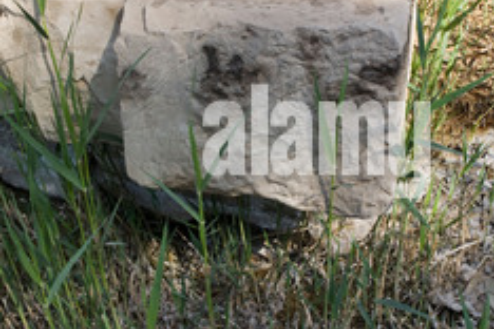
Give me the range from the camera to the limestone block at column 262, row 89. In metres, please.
1.93
